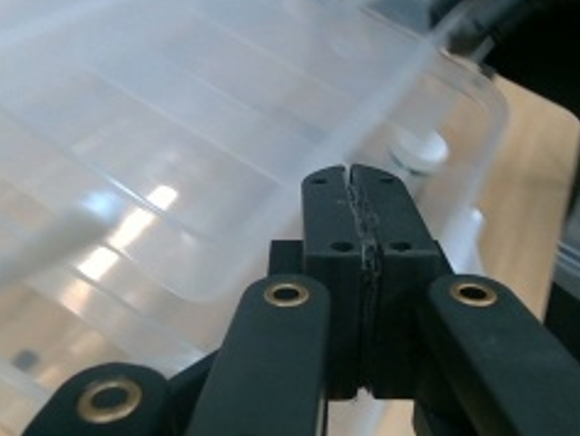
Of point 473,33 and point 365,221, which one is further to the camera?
point 473,33

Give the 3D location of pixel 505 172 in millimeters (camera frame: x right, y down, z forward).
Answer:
(193, -40, 468)

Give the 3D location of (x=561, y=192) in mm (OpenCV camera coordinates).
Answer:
(246, -23, 471)

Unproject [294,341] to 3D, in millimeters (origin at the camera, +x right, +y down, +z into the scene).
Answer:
(1, 16, 67)

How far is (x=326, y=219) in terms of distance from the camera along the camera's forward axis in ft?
0.314

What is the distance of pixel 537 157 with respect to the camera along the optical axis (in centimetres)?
49.7

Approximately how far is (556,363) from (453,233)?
0.206 meters

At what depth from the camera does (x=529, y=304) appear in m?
0.371

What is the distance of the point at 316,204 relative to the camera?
0.102 meters

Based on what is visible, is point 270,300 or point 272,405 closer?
point 272,405

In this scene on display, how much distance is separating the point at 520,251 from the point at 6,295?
352 millimetres

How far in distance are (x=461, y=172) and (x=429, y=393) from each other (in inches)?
9.84

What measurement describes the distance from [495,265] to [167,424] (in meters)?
0.369

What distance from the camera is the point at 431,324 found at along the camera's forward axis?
75mm

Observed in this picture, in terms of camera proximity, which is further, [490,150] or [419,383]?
[490,150]

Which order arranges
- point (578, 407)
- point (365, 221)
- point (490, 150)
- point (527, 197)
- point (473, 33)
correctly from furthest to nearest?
point (527, 197) → point (490, 150) → point (473, 33) → point (365, 221) → point (578, 407)

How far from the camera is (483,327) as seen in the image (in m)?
0.069

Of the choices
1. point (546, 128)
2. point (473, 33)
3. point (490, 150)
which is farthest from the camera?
point (546, 128)

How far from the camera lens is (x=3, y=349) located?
276 mm

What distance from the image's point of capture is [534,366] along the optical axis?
0.061m

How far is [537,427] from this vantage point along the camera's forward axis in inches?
2.04
